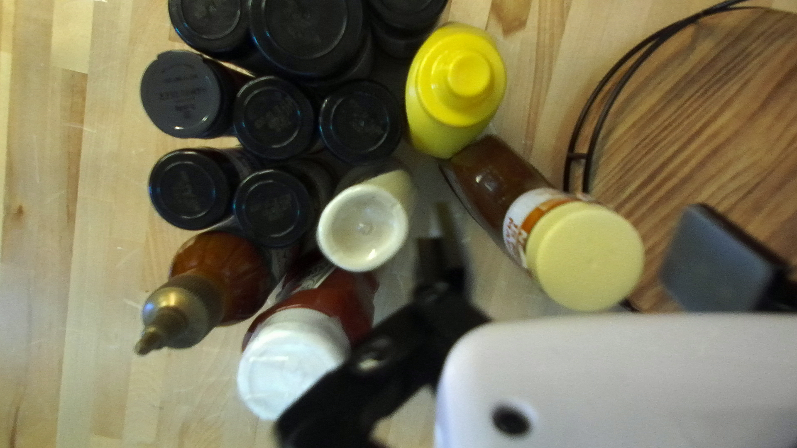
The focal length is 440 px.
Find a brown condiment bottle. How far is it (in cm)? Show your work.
Position in the image: (211, 296)
Opposite edges: (142, 316), (263, 255)
Size in pixels = √((263 − 142)² + (316 − 255)²) = 136 px
Actual size ≈ 6.9 cm
Depth = focal length × actual size / size in pixels = 440 × 6.9 / 136 = 22.3 cm
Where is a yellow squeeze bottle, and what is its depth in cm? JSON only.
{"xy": [458, 74], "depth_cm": 17.7}
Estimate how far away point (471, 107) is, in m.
0.188
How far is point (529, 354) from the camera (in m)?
0.084
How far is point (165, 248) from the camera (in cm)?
35.0
